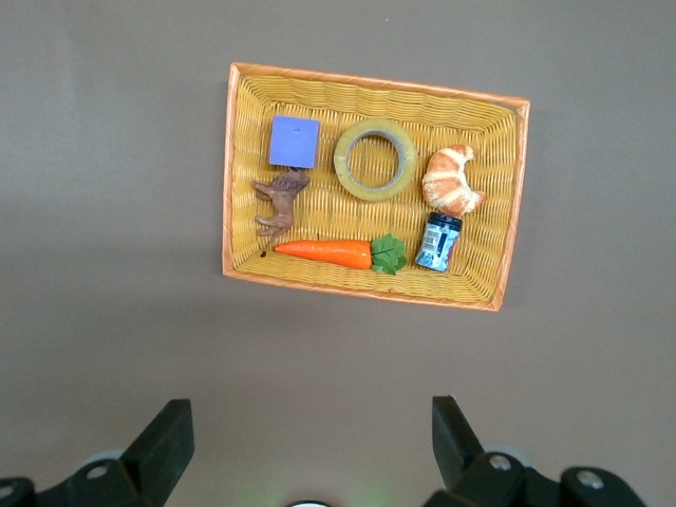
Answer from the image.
[INFO] the tray seen at (370, 82) depth: 20 inches.
[INFO] the point at (130, 412) depth: 25 inches.
[INFO] the point at (338, 16) depth: 22 inches.
[INFO] the point at (90, 41) depth: 22 inches.
[INFO] the point at (590, 325) depth: 25 inches.
[INFO] the point at (86, 392) depth: 25 inches.
